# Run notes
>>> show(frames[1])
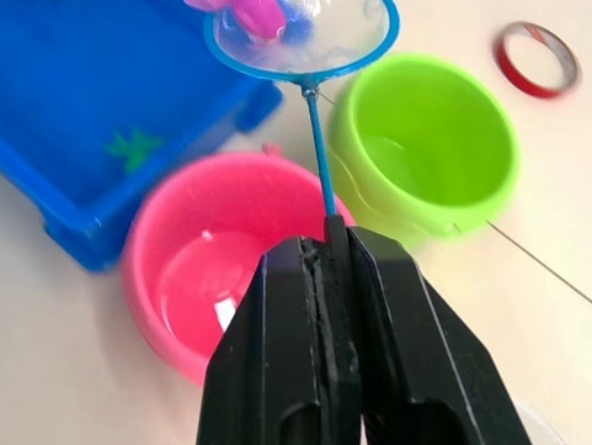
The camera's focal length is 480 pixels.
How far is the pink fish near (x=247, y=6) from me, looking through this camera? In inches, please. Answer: 7.6 inches
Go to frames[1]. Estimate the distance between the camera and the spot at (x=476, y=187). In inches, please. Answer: 11.5 inches
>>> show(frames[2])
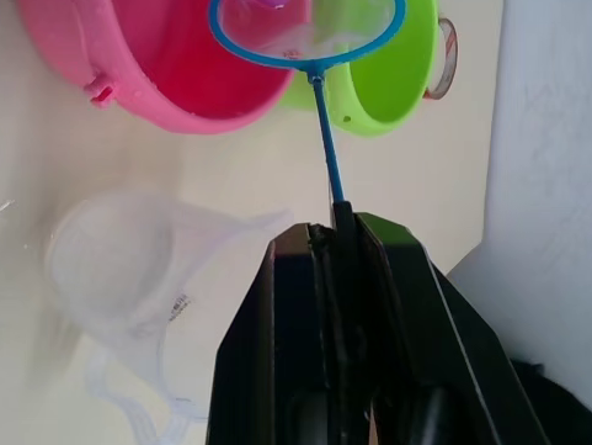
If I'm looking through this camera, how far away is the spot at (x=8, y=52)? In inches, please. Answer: 8.4 inches
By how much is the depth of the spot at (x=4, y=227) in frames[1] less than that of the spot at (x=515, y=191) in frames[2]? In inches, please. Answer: 18.1 inches
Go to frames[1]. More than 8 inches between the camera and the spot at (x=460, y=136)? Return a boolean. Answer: True
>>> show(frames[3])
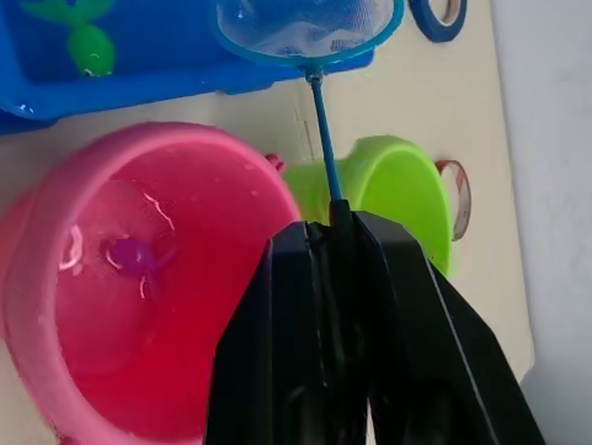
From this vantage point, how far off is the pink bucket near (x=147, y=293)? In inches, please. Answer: 9.1 inches
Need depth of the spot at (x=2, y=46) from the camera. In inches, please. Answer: 5.3 inches
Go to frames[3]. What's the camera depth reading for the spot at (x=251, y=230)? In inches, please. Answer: 8.0 inches
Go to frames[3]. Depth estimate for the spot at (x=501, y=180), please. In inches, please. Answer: 24.7 inches
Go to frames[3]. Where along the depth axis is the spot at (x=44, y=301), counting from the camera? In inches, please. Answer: 5.1 inches
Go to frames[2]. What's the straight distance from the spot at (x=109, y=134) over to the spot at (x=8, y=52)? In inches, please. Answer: 2.4 inches
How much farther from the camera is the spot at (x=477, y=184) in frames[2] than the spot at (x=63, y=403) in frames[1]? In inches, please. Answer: 18.8 inches
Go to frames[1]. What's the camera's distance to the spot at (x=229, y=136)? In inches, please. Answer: 12.4 inches
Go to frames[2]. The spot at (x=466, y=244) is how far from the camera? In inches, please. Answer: 29.7 inches
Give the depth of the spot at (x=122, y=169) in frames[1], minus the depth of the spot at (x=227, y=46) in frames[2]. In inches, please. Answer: 4.8 inches
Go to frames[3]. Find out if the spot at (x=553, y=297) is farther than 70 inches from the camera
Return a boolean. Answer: False
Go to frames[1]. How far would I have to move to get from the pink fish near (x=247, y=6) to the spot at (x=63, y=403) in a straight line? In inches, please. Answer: 8.5 inches
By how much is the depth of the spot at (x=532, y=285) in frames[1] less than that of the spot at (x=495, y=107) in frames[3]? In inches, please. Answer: 10.1 inches
